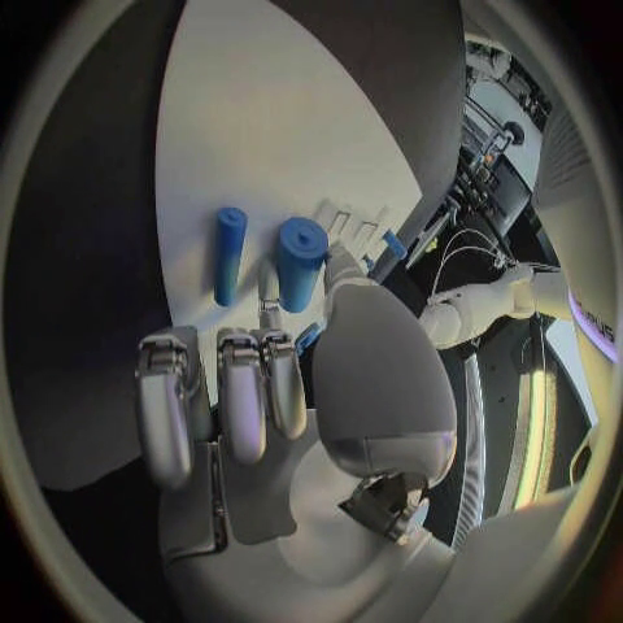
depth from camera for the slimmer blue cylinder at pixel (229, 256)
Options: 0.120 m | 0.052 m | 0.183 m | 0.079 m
0.079 m

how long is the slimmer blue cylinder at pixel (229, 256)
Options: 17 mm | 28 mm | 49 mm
49 mm

